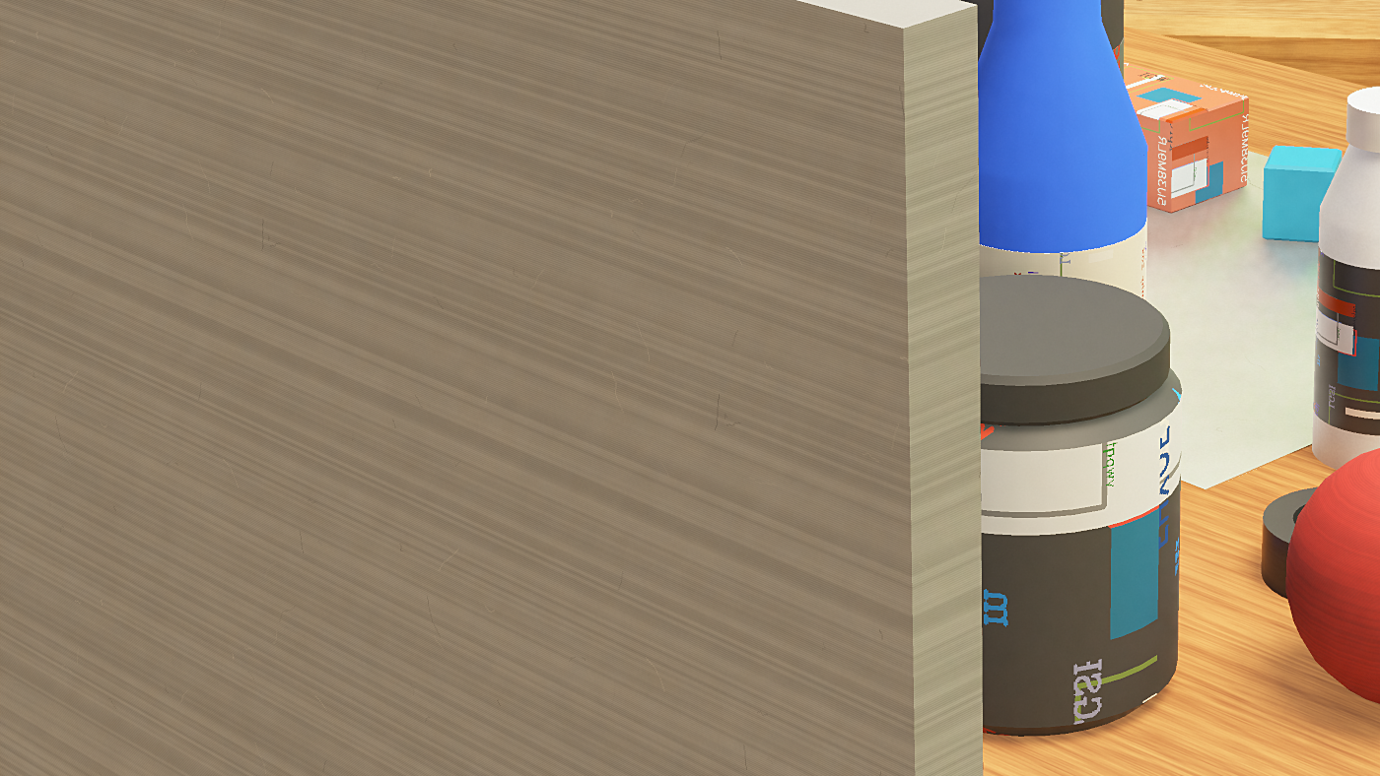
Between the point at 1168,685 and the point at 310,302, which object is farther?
the point at 1168,685

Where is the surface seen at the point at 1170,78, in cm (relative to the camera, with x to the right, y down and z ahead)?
(19.6, -12.6, 143.9)

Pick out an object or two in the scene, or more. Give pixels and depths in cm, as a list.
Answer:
- block [1296,191]: 136.0 cm

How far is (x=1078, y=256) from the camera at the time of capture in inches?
41.12

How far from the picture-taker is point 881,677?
716 millimetres

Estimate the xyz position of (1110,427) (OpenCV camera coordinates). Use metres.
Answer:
(0.116, 0.011, 0.975)

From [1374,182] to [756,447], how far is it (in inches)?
18.19

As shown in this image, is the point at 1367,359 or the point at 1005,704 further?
the point at 1367,359

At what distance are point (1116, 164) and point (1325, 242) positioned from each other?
0.448 ft

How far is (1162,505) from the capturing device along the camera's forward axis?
996mm

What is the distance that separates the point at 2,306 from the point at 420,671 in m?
0.182

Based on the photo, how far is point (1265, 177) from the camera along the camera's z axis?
4.467 feet

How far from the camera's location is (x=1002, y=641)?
0.992m

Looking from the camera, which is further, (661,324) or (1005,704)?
(1005,704)

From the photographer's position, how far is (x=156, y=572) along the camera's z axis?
3.043 feet

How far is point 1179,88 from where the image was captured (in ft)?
4.681

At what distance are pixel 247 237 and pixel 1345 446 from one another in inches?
17.92

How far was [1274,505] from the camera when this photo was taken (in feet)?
3.616
